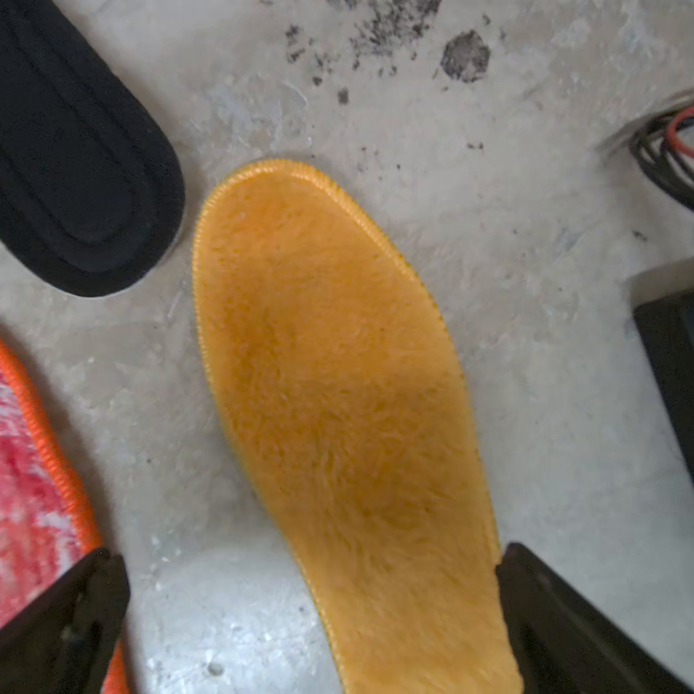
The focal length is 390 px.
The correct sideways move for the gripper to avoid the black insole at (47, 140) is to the right.
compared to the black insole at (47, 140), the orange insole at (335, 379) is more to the right in this shot.
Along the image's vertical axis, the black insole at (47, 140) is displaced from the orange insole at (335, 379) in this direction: up.
